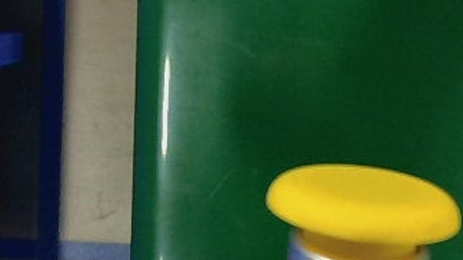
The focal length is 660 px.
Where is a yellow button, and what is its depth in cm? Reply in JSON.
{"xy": [360, 203], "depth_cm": 13.6}
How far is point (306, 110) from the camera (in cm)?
24.9
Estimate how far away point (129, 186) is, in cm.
32.2
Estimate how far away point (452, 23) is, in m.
0.247
